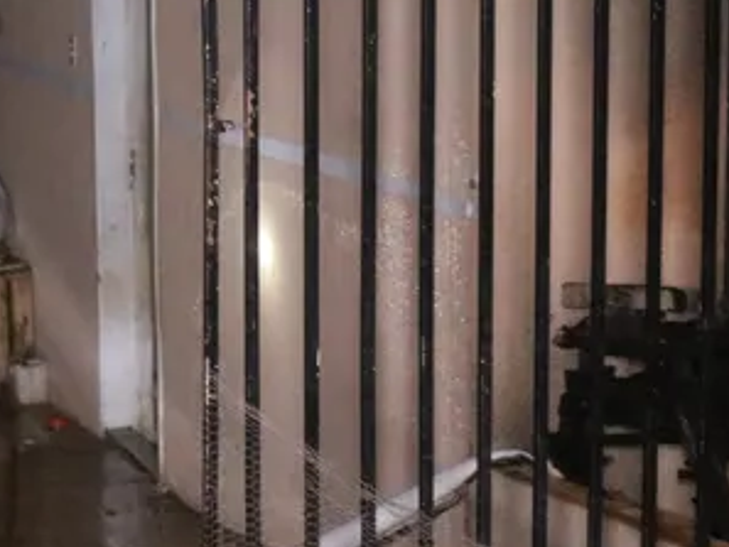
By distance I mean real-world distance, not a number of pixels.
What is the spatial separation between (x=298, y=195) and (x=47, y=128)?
345 cm

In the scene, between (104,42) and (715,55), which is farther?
(104,42)

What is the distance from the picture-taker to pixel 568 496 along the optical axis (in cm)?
607

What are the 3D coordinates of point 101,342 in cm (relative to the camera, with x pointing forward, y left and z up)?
(961, 121, -31)

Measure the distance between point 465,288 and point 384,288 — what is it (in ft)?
0.94

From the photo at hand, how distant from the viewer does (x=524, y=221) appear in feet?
21.5

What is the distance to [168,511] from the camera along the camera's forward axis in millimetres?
8452

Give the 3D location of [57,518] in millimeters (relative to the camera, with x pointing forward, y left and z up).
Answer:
(8353, 1223, -977)

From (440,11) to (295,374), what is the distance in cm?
164

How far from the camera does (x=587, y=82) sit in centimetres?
646

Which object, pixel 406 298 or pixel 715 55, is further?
pixel 406 298

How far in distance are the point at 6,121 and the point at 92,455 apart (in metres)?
2.61

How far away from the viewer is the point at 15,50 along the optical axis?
1102cm

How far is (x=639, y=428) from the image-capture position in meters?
6.10

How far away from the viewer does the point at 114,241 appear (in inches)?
378

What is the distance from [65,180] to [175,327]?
186 centimetres

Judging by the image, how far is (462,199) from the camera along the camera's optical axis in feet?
21.0

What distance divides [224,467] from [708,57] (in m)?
3.37

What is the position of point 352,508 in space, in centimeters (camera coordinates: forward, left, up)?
(676, 4, -76)

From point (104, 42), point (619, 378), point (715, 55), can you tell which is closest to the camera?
point (715, 55)

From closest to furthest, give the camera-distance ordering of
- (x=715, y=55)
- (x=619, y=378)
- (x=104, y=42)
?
(x=715, y=55) < (x=619, y=378) < (x=104, y=42)

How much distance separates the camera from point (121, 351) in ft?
31.6

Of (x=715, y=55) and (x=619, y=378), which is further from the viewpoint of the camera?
(x=619, y=378)
